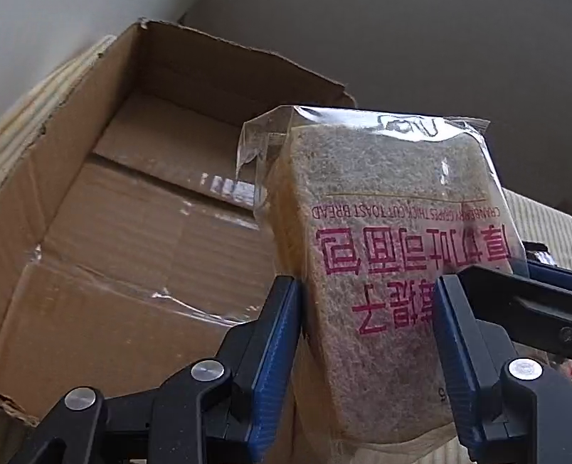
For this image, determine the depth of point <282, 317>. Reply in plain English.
Point <282, 317> lies at roughly 10.5 cm from the camera.
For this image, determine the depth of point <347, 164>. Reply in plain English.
Point <347, 164> lies at roughly 12.9 cm from the camera.
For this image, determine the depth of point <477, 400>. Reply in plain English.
Point <477, 400> lies at roughly 7.1 cm from the camera.
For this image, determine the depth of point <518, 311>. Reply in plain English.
Point <518, 311> lies at roughly 10.4 cm from the camera.
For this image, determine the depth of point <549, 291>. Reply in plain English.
Point <549, 291> lies at roughly 10.4 cm from the camera.
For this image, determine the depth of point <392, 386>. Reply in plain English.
Point <392, 386> lies at roughly 11.4 cm from the camera.
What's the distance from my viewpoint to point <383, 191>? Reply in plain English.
Point <383, 191> lies at roughly 13.0 cm from the camera.
